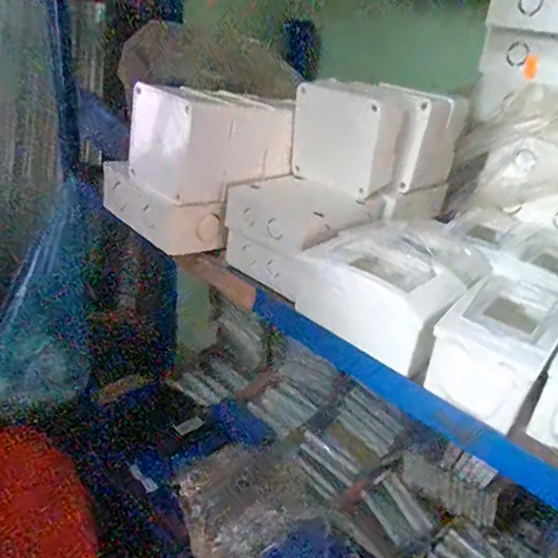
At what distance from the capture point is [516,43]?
579mm

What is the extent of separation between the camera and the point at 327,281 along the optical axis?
42.9 centimetres

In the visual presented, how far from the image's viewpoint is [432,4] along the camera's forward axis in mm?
841

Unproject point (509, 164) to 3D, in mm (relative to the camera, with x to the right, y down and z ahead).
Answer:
(267, -133, 589)

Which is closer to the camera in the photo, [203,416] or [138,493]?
[138,493]

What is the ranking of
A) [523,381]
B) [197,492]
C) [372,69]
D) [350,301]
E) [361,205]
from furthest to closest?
1. [372,69]
2. [197,492]
3. [361,205]
4. [350,301]
5. [523,381]

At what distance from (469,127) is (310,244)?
0.947 feet

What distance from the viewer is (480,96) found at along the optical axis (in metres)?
0.614

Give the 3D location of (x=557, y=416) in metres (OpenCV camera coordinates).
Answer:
(0.189, 0.093, 0.345)

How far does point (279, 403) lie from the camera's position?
103.1 centimetres

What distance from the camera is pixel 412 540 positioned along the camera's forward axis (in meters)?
0.817

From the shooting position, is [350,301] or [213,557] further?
[213,557]

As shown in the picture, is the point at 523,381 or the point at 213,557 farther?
the point at 213,557

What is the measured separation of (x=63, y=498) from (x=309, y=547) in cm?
37.1

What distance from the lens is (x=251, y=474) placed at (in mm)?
850

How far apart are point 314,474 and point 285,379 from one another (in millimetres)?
223

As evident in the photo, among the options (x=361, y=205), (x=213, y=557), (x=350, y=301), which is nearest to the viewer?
(x=350, y=301)

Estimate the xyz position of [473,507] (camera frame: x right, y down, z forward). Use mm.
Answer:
(312, 366, 812)

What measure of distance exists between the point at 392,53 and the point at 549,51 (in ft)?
1.268

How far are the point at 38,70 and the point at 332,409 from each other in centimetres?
80.0

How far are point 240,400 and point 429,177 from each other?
0.602m

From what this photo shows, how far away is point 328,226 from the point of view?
48.3 centimetres

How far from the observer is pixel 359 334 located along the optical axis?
419mm
